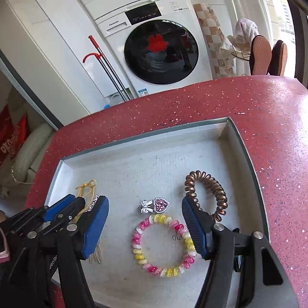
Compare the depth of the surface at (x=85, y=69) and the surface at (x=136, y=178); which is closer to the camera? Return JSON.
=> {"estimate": "surface at (x=136, y=178)"}
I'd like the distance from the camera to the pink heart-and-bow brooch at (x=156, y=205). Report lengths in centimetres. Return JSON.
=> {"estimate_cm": 15.0}
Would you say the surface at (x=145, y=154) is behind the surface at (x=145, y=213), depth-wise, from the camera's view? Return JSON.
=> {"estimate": true}
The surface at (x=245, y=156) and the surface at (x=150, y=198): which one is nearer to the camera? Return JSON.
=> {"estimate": "surface at (x=245, y=156)"}
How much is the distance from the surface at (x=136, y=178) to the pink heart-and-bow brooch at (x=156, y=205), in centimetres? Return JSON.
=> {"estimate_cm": 5.3}
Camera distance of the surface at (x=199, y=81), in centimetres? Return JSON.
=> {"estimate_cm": 96.6}
